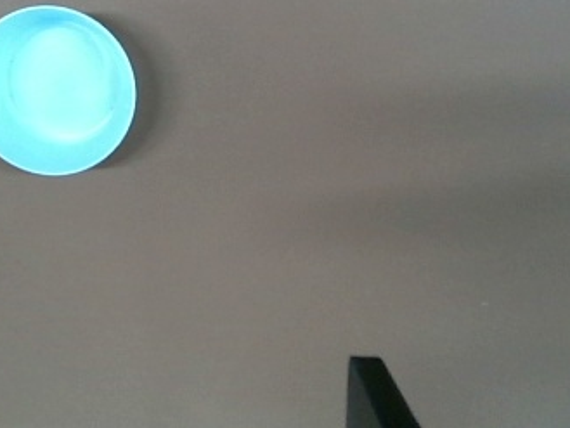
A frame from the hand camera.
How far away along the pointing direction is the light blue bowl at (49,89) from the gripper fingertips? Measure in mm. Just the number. 350
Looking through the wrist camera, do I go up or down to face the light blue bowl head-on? up
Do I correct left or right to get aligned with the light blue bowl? left
